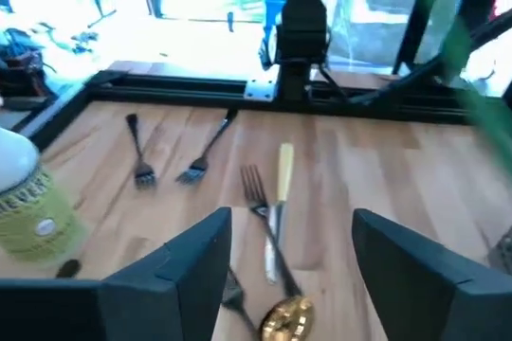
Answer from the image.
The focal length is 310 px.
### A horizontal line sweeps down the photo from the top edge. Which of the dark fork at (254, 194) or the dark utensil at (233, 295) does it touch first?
the dark fork

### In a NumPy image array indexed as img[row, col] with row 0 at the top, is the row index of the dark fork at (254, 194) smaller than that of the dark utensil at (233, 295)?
yes

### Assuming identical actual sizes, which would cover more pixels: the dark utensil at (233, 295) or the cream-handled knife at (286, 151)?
the dark utensil

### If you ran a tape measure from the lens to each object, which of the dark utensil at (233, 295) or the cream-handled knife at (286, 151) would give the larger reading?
the cream-handled knife

